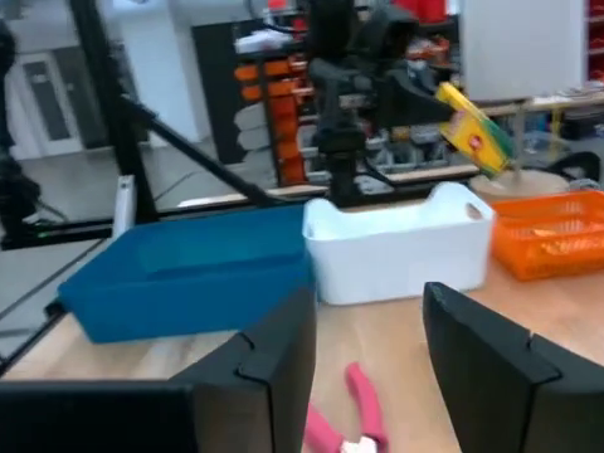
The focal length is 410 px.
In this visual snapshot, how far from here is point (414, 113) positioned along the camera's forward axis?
0.41m

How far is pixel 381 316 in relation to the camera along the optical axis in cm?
40.3

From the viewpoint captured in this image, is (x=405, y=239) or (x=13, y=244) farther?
(x=13, y=244)

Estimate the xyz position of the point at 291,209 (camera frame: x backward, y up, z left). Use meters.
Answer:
(-0.548, 0.023, 0.013)

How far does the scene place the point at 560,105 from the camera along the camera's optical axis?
2.05 m

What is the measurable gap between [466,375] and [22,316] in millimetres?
2652

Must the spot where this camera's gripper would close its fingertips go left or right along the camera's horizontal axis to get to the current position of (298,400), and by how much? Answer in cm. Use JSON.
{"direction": "left", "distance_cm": 1.9}

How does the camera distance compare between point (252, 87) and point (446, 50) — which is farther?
point (252, 87)

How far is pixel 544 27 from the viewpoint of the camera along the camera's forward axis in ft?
1.59

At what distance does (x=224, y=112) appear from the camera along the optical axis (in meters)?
3.74

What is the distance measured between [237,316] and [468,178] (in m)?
0.52

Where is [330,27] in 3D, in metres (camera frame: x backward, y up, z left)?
(-0.452, 0.223, -0.032)

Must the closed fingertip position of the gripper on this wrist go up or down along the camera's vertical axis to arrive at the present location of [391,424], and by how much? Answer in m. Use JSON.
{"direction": "down", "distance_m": 0.120}

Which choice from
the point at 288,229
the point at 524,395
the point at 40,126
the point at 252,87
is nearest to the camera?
the point at 524,395

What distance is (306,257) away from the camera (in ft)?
1.33

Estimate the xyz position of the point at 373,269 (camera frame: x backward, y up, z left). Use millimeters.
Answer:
(-410, -44, -73)

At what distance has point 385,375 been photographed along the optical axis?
32.6 centimetres

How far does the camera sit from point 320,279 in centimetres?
42.7

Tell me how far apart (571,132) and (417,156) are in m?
2.12

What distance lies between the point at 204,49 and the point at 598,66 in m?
3.05

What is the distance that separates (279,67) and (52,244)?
1.93 meters

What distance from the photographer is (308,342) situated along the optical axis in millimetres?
87

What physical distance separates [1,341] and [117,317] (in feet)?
6.81

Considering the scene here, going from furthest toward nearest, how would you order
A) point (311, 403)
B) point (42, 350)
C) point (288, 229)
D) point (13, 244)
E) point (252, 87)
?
point (252, 87)
point (13, 244)
point (288, 229)
point (42, 350)
point (311, 403)

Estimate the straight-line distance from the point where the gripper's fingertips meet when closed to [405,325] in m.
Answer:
0.30

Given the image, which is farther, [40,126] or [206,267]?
[40,126]

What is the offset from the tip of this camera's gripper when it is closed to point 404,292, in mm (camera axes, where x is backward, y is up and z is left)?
(-311, -50, -89)
